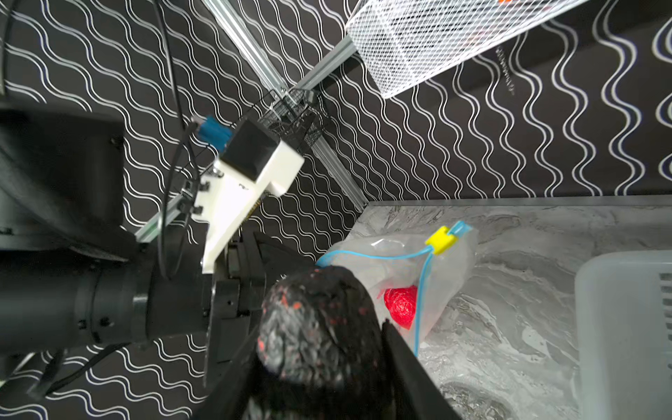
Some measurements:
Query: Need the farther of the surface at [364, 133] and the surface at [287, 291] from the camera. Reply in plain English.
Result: The surface at [364, 133] is further away.
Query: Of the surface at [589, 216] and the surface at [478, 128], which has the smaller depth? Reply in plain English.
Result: Going with the surface at [589, 216].
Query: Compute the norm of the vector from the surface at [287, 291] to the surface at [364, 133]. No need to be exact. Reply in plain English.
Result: roughly 60 cm
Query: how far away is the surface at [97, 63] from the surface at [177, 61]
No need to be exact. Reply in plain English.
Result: Approximately 14 cm.
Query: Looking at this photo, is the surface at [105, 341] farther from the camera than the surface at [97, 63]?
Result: no
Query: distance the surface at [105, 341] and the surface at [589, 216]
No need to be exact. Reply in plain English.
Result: Around 57 cm, point to point.
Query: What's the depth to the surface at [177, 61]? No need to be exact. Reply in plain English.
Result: It's 54 cm away.
